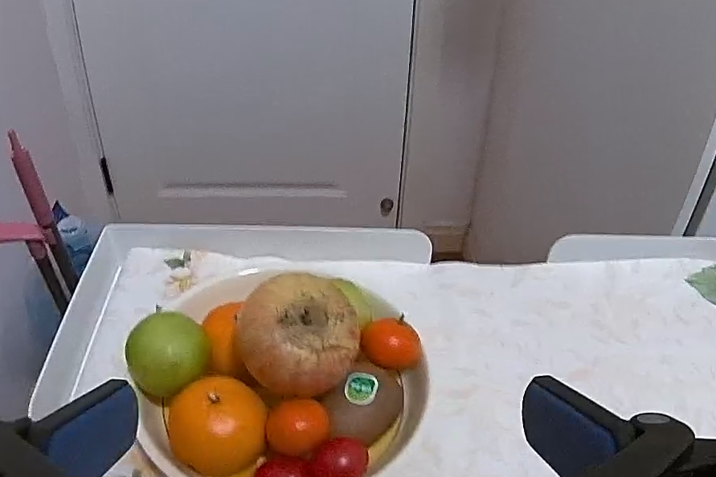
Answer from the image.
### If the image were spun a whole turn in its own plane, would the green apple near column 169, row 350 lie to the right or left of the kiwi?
left

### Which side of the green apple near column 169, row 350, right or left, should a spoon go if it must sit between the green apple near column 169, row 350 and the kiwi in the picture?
right

